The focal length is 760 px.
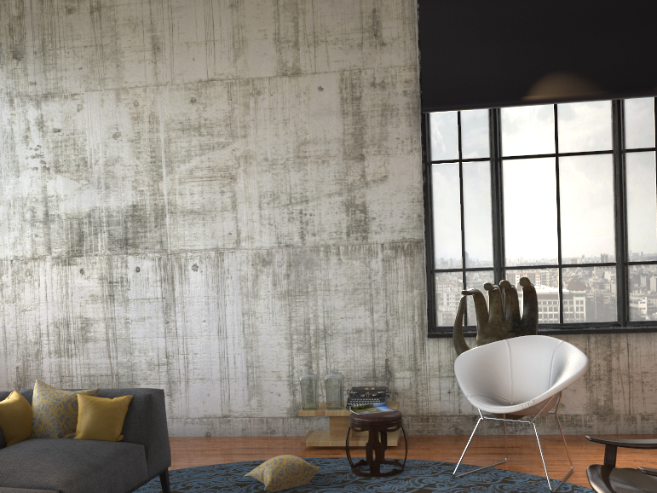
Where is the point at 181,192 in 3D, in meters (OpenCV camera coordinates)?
(-1.46, -0.53, 7.58)

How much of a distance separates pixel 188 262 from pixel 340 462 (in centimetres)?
260

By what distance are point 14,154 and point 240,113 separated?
243 centimetres

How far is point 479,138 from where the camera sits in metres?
7.24

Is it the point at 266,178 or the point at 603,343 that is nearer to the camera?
the point at 603,343

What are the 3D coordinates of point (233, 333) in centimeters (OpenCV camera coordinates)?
(-95, 87, 745)

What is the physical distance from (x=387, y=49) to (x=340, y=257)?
6.61ft

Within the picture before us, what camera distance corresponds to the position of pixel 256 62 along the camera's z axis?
750 centimetres

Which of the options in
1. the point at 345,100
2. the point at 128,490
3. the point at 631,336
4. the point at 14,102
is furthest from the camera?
the point at 14,102

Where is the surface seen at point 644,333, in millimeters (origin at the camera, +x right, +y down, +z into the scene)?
(2890, 790, 6842)

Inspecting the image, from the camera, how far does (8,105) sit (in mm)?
7899

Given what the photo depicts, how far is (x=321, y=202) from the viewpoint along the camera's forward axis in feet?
24.1

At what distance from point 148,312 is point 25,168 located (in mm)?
1964

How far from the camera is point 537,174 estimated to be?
714cm

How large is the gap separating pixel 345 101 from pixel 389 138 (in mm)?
557

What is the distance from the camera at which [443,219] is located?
23.8 ft

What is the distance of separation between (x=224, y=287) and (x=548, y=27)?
3.90 metres

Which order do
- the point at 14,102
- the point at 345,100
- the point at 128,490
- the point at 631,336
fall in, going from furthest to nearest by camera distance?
the point at 14,102 → the point at 345,100 → the point at 631,336 → the point at 128,490

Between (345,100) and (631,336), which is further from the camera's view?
(345,100)

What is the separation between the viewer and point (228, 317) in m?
7.46

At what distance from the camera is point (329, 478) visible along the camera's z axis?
5720 millimetres

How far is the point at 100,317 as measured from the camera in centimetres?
768

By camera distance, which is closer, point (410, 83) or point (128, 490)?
point (128, 490)
